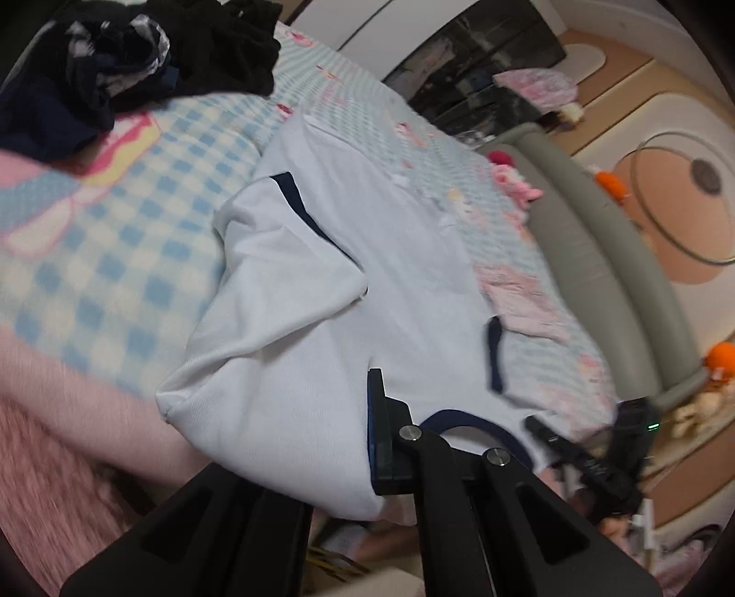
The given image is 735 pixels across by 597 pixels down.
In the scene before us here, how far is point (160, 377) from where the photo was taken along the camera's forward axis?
0.341ft

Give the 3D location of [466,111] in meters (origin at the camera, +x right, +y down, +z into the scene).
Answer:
(0.833, -1.508, 1.738)

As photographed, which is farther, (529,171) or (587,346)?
(529,171)

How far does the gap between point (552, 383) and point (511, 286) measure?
8.76 inches

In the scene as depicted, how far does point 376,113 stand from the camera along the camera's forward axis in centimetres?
66.0

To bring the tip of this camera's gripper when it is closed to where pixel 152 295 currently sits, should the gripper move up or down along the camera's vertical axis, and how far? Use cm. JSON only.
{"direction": "up", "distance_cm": 3.9}

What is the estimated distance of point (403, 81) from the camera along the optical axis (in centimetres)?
155.5

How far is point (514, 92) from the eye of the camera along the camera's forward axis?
142.7cm

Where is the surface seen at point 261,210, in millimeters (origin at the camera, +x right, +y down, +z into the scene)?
(-54, -51, 143)

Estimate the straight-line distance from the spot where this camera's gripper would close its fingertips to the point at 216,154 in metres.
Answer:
0.21

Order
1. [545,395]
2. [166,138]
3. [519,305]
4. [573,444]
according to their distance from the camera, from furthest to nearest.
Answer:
1. [519,305]
2. [545,395]
3. [573,444]
4. [166,138]

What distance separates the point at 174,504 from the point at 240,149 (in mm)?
275

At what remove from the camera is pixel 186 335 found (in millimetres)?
122

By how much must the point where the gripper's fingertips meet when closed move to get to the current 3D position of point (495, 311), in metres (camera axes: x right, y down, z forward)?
(0.237, -0.021, 0.326)

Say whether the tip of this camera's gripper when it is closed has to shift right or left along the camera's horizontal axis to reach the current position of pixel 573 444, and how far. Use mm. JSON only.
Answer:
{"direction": "right", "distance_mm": 207}

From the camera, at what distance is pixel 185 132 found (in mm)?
178

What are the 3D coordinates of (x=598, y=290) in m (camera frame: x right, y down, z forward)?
(0.820, -0.047, 0.715)

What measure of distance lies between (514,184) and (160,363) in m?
1.14

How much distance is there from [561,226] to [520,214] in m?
0.18

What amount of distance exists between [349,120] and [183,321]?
55.6 cm

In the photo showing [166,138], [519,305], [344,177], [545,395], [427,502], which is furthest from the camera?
[519,305]

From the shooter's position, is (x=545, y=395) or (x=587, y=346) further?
(x=587, y=346)

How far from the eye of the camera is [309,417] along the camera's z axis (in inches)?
2.80

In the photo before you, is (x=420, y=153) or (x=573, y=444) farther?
(x=420, y=153)

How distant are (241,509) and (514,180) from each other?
116.3 centimetres

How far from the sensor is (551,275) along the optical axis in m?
0.83

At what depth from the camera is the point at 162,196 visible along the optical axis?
0.469ft
